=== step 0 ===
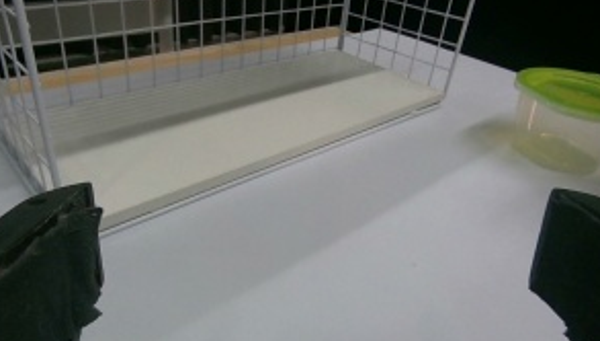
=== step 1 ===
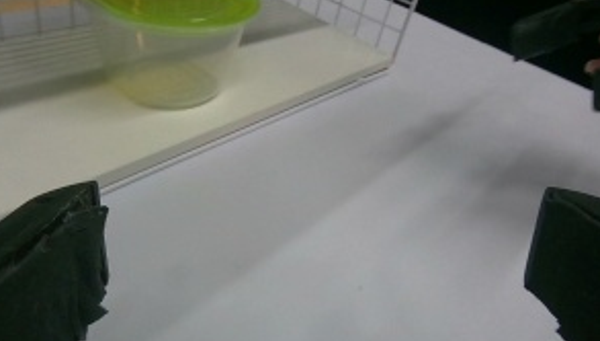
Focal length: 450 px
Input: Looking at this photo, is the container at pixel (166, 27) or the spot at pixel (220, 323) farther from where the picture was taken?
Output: the container at pixel (166, 27)
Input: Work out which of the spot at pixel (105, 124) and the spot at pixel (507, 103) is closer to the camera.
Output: the spot at pixel (105, 124)
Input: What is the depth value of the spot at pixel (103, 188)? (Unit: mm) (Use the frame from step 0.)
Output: 273 mm
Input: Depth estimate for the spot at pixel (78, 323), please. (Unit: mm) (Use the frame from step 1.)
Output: 76 mm
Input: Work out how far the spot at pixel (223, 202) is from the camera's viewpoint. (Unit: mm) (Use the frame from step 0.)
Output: 300 mm
